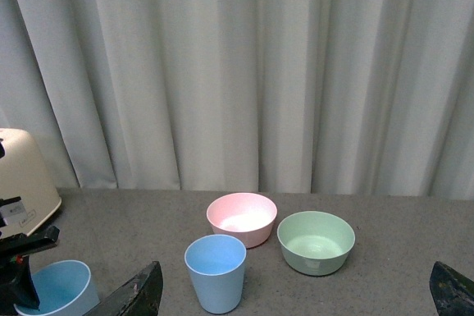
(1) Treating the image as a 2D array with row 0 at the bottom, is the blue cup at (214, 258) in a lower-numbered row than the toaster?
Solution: yes
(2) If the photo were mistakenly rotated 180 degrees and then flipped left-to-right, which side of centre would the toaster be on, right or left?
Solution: left
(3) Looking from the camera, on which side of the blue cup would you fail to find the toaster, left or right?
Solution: right
